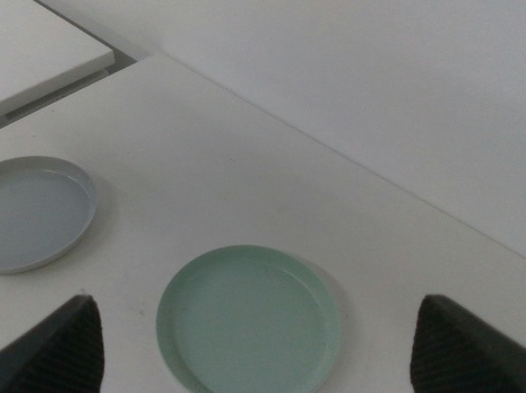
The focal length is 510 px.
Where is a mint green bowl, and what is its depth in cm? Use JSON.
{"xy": [248, 322], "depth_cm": 53.5}
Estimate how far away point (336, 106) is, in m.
0.69
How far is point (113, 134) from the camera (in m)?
0.74
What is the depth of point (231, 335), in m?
0.52
